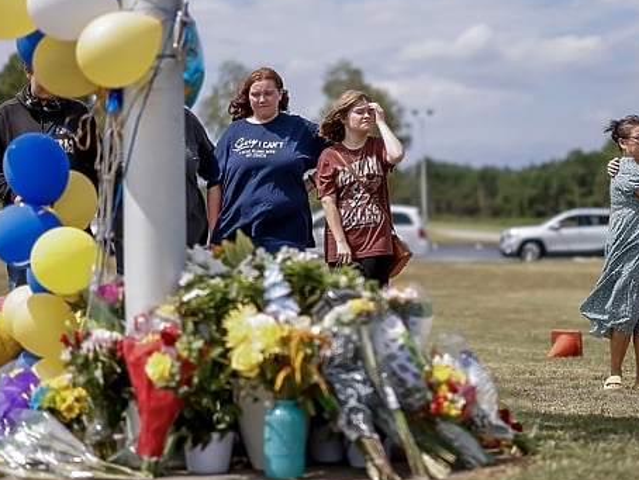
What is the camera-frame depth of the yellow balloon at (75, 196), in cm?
641.0
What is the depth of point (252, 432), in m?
5.422
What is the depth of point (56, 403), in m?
5.609
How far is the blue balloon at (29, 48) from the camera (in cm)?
609.0
